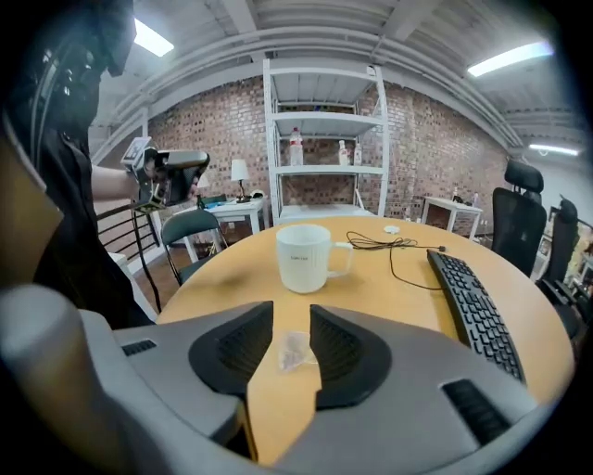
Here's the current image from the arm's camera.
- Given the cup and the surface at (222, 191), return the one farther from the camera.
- the surface at (222, 191)
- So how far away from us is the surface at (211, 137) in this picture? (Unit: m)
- 1.42 metres
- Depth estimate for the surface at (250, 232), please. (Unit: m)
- 1.89 metres
